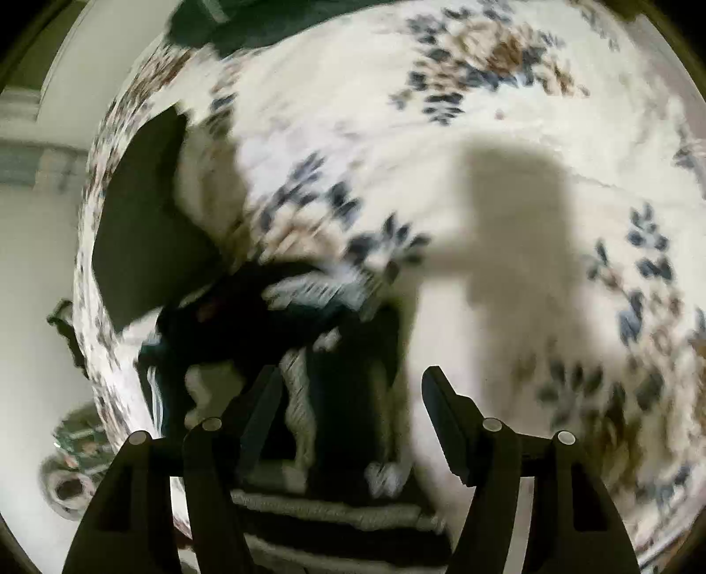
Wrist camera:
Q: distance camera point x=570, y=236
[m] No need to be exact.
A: 0.13
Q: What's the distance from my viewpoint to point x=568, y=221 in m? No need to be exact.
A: 0.13
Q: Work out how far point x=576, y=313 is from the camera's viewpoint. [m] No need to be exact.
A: 0.13
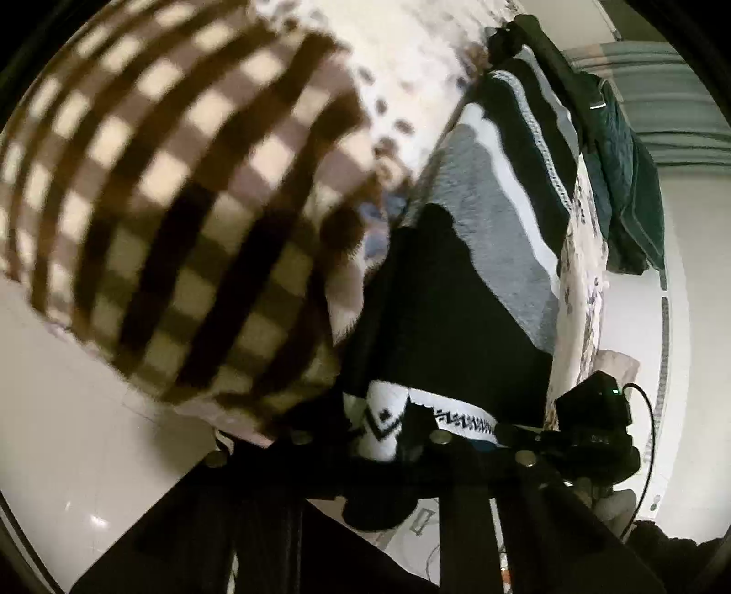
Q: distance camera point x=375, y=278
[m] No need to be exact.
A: 0.13
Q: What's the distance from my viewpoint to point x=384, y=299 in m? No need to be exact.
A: 0.13
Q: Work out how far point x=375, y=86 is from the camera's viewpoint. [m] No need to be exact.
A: 0.12
